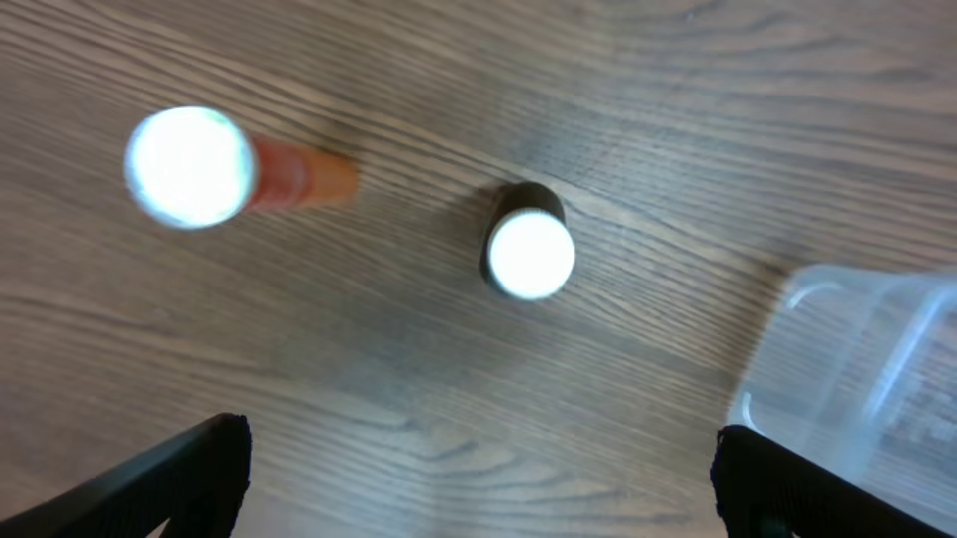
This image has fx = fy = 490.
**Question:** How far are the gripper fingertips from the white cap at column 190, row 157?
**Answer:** Something like 4.4 inches.

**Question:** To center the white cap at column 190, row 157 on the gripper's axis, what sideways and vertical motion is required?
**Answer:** Move 3.2 inches to the left and 1.6 inches up.

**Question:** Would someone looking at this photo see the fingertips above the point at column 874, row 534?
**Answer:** Yes.

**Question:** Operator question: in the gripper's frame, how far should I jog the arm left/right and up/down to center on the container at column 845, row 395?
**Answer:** The alignment correction needed for the container at column 845, row 395 in the gripper's frame is 8.5 inches to the right and 4.7 inches down.

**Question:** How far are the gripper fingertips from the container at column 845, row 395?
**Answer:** Something like 11.4 inches.

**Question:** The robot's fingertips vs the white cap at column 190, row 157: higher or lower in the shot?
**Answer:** In the shot, the robot's fingertips appear lower than the white cap at column 190, row 157.

